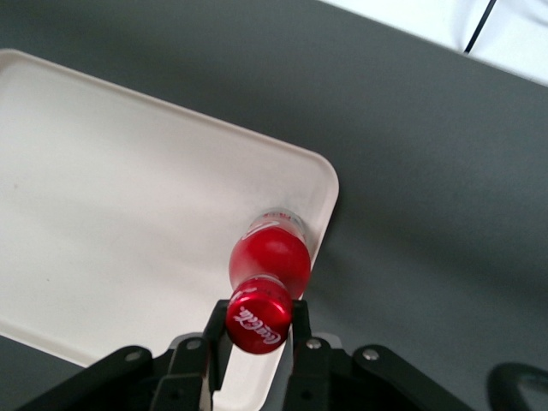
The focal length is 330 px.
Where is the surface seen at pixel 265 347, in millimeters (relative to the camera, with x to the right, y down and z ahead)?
(-5, 55, 128)

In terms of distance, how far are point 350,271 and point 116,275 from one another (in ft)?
0.76

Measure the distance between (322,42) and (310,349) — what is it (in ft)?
1.00

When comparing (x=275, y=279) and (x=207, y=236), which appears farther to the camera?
(x=207, y=236)

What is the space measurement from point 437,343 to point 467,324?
0.112 ft

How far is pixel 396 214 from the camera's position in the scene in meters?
0.32

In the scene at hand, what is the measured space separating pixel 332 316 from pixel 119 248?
220 millimetres

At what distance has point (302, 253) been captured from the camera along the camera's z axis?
0.19 meters

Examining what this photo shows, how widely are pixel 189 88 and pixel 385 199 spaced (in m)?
0.22

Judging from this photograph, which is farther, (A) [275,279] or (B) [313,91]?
(B) [313,91]

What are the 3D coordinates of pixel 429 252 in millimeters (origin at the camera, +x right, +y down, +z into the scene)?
(146, 45, 318)

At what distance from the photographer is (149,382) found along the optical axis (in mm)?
82

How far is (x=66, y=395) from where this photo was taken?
8.5cm

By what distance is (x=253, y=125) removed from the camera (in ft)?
1.07

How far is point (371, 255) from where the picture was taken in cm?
31.9

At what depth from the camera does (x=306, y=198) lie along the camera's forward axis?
0.32 meters

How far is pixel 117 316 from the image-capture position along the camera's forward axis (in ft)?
1.06

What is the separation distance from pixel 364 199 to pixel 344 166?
3.8 centimetres

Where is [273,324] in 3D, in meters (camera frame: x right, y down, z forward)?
(-0.002, 0.045, 0.126)

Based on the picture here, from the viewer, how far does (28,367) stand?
327mm
